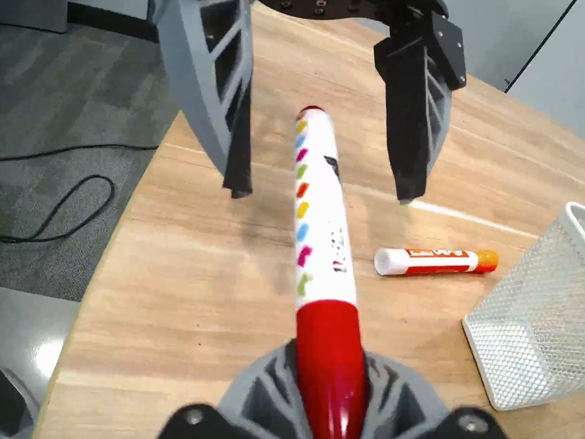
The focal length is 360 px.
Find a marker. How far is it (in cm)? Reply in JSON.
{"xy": [331, 366], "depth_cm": 8.3}
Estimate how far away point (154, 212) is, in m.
0.208
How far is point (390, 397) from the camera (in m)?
0.078
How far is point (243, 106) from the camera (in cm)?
10.6
